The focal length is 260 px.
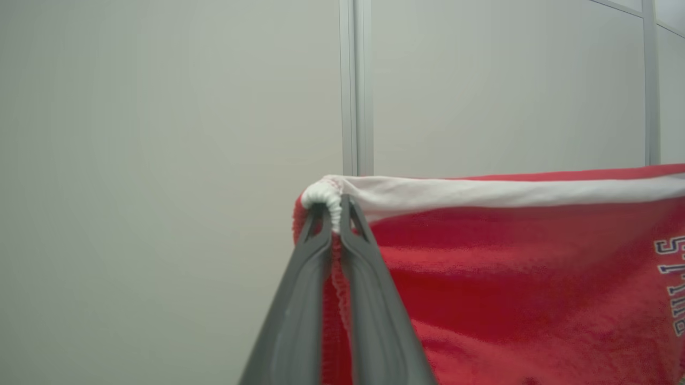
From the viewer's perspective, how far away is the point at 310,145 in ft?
1.597

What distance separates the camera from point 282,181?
469mm

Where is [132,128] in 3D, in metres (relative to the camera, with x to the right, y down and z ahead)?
(-0.316, -0.086, 0.386)

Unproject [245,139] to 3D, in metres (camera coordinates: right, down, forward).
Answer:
(-0.164, -0.078, 0.446)

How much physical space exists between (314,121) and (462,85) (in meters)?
0.321

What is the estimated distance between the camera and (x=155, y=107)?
0.397m

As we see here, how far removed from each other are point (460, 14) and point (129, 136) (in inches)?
24.97

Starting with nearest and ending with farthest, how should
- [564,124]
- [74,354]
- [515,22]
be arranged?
[74,354] → [515,22] → [564,124]

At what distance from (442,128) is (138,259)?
58.9cm

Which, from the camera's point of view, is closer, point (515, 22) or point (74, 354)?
point (74, 354)

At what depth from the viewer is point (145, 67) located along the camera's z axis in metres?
0.390

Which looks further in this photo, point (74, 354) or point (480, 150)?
point (480, 150)

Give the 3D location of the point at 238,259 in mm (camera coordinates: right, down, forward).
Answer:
(-175, 125, 444)

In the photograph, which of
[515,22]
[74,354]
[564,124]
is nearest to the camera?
[74,354]

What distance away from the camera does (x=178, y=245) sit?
41.1cm

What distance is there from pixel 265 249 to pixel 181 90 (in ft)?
0.957

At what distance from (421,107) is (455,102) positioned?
7.9 cm

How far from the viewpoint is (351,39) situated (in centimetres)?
50.2

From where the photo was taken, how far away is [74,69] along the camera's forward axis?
0.361 m

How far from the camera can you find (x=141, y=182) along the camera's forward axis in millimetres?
392

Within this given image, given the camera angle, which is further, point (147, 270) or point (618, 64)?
point (618, 64)

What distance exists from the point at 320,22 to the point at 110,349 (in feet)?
2.120

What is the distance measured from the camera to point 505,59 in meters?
0.556
